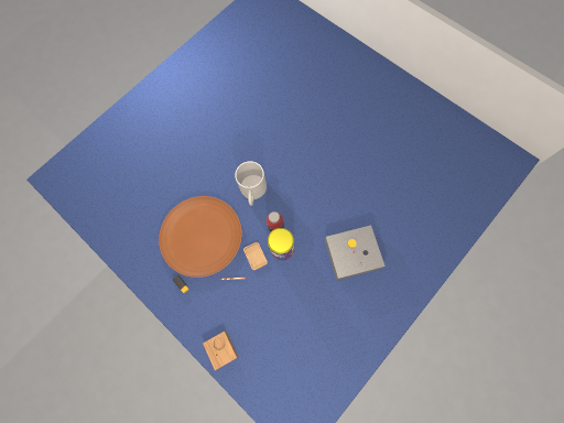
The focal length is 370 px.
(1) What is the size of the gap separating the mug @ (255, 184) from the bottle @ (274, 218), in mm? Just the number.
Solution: 67
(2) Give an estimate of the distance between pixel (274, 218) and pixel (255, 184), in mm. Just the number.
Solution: 197
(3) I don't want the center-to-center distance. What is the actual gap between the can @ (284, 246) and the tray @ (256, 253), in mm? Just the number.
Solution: 21
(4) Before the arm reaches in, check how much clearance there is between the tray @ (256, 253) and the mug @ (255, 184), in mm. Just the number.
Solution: 113
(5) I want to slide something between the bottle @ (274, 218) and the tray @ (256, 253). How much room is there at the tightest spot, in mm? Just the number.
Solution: 49
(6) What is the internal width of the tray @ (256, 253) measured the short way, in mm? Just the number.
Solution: 45
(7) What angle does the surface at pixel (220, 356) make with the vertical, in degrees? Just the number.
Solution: 88
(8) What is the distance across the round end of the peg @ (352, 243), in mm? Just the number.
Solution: 25
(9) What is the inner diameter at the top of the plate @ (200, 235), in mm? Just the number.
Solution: 252
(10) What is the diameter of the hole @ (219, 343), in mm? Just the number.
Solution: 34
